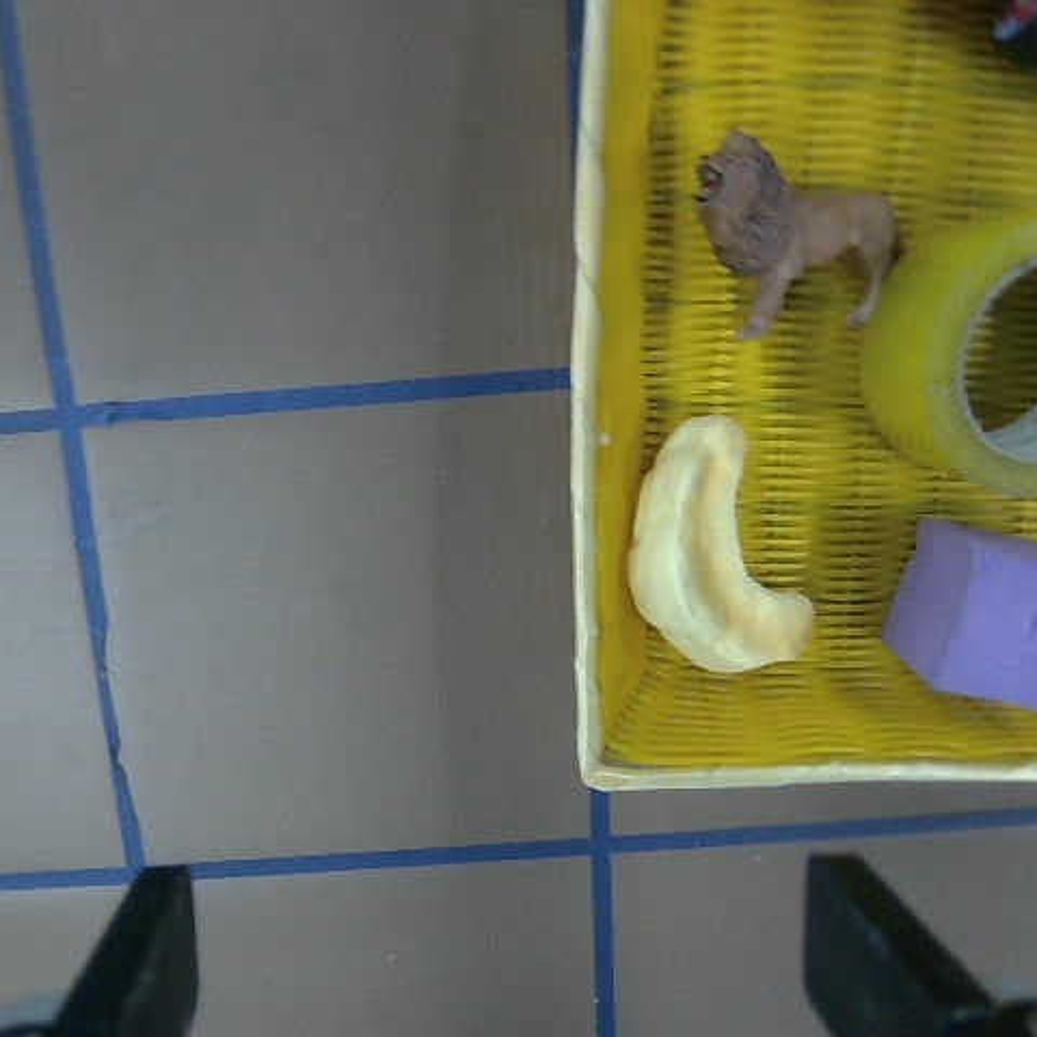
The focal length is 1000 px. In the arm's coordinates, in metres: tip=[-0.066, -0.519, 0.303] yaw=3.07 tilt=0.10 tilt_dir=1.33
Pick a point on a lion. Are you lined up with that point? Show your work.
Lion: at (772, 232)
Spot straight below the gripper: (460, 509)
Offset right in the image ~ 0.124 m
Offset up in the image ~ 0.116 m
Image right, in the arm's axes = (cos(yaw), sin(yaw)) = (cos(3.07), sin(3.07)) = (-0.997, 0.072)
Image up, in the arm's axes = (-sin(yaw), cos(yaw)) = (-0.072, -0.997)
Move = offset right * image right + offset up * image up = 0.124 * (-0.997, 0.072) + 0.116 * (-0.072, -0.997) = (-0.132, -0.107) m
New position = tip + move = (-0.066, -0.519) + (-0.132, -0.107) = (-0.198, -0.626) m
Distance to move = sqrt((-0.132)**2 + (-0.107)**2) = 0.170 m
Lined up (within 0.02 m)? 0.170 >= 0.02, so no
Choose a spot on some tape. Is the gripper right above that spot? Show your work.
Tape: at (949, 279)
Spot straight below the gripper: (460, 509)
Offset right in the image ~ 0.189 m
Offset up in the image ~ 0.096 m
Image right, in the arm's axes = (cos(yaw), sin(yaw)) = (cos(3.07), sin(3.07)) = (-0.997, 0.072)
Image up, in the arm's axes = (-sin(yaw), cos(yaw)) = (-0.072, -0.997)
Move = offset right * image right + offset up * image up = 0.189 * (-0.997, 0.072) + 0.096 * (-0.072, -0.997) = (-0.195, -0.082) m
New position = tip + move = (-0.066, -0.519) + (-0.195, -0.082) = (-0.261, -0.601) m
Distance to move = sqrt((-0.195)**2 + (-0.082)**2) = 0.212 m
Lined up (within 0.02 m)? 0.212 >= 0.02, so no
